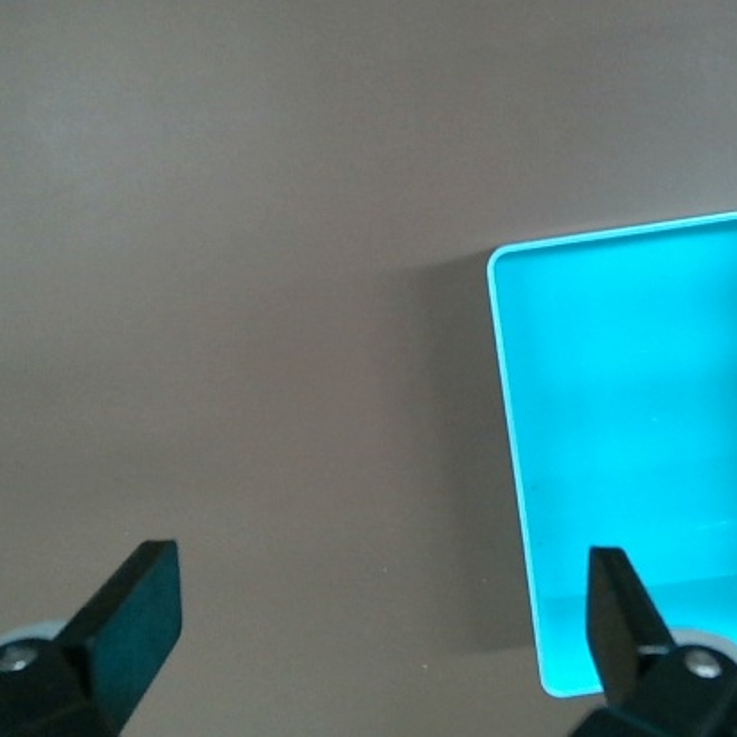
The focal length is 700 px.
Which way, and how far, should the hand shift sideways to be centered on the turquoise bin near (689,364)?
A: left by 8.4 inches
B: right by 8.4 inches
B
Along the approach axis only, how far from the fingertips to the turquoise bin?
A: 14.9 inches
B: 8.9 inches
A
